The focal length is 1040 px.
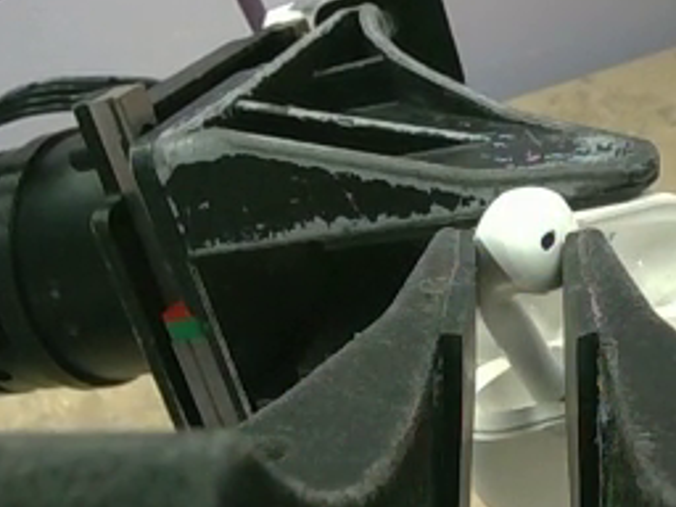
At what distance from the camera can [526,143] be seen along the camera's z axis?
0.175m

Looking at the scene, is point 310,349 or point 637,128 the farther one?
point 637,128

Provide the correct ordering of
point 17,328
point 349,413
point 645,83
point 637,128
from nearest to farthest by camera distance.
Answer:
point 349,413 < point 17,328 < point 637,128 < point 645,83

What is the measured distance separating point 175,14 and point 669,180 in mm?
308

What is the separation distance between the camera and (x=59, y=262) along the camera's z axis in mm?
226

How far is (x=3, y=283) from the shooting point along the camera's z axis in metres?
0.230

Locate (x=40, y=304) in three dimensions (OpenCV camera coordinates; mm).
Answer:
(-60, 10, 230)

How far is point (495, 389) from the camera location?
0.163 m

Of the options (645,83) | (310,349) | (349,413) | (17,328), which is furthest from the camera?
(645,83)

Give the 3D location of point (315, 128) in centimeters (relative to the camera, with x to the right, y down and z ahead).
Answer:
(-0.4, -2.3, 19.0)

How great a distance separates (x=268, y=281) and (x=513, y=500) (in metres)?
0.060

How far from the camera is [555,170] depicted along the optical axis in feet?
0.528

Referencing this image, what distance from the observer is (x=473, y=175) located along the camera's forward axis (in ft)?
0.537

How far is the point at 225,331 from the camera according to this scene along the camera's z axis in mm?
192

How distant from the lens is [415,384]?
0.091m

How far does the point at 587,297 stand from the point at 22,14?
0.569 meters

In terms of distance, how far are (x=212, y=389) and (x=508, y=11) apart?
51.4 centimetres

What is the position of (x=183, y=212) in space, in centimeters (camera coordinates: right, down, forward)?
(-2.5, -0.7, 18.2)

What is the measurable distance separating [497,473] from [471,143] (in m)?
0.056

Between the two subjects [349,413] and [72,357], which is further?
[72,357]

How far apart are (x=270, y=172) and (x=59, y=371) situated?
8.9cm

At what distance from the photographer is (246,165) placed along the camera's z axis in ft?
0.573
